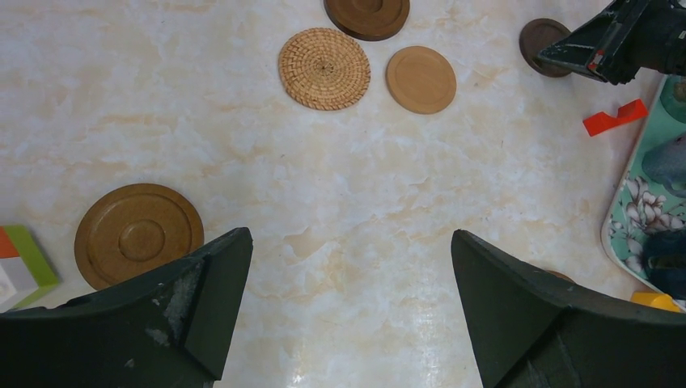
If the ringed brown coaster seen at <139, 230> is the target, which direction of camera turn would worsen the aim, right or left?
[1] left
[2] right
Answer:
2
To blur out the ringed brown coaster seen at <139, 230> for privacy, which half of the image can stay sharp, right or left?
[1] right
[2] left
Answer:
1
